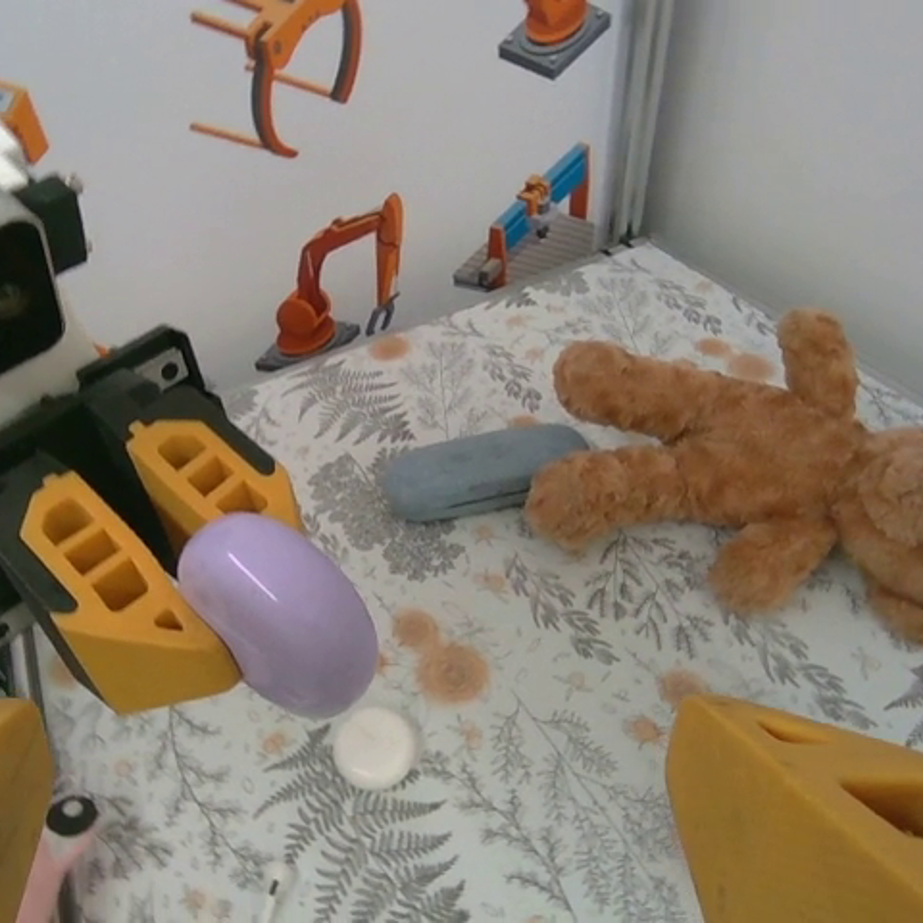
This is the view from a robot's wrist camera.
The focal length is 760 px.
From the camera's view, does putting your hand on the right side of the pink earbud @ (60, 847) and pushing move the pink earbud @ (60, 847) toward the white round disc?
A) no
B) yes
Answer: A)
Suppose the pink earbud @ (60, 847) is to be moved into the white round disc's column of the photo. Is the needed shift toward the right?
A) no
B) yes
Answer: B)
